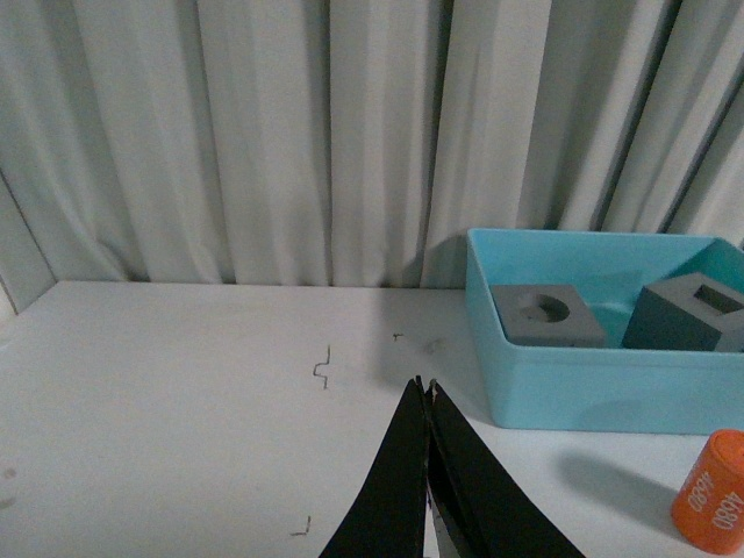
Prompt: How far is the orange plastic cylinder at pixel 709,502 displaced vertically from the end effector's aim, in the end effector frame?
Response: 0.222 m down.

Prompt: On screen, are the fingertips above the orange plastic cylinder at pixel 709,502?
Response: Yes.

